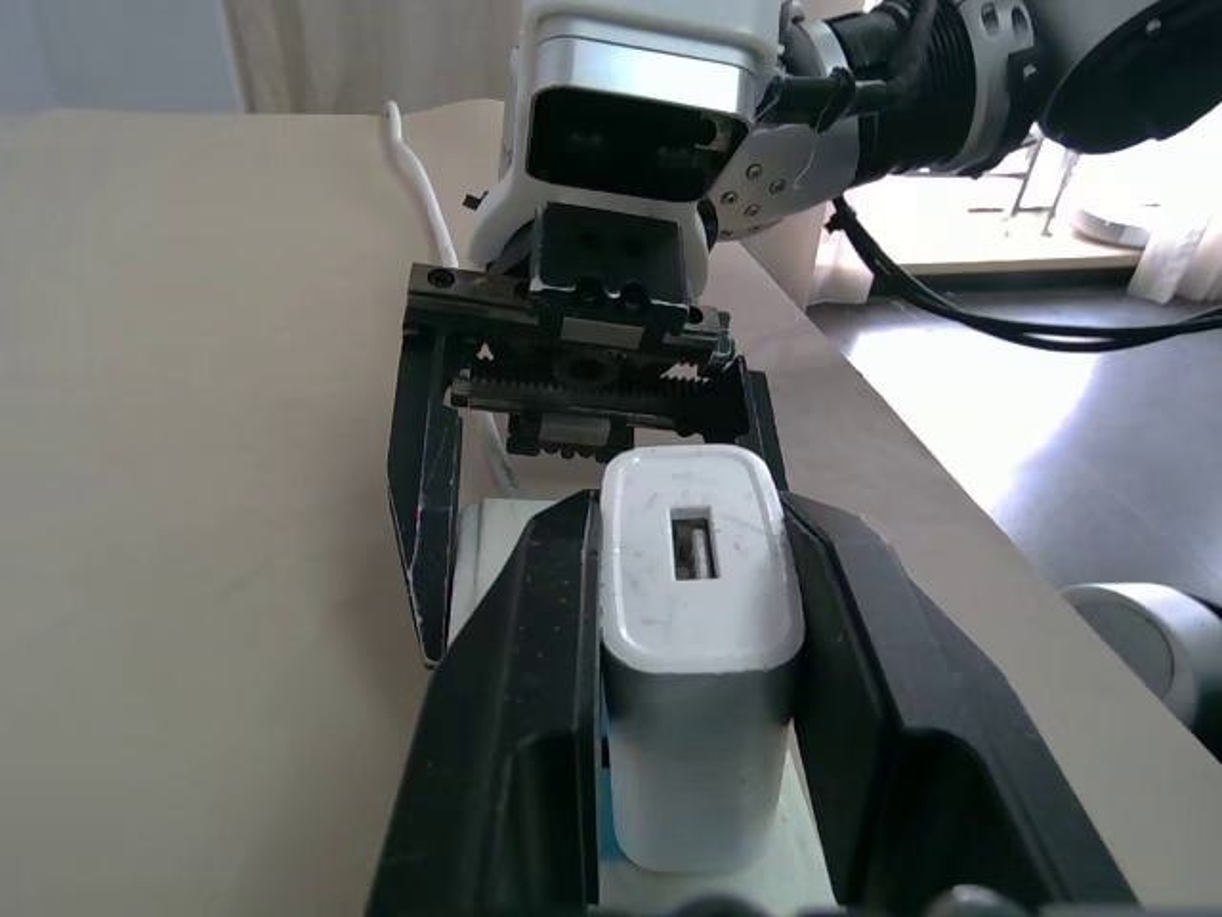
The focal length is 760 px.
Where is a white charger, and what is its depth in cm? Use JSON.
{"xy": [699, 648], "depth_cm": 7.7}
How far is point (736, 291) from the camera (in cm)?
33.8
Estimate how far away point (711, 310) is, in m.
0.18
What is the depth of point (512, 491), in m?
0.21
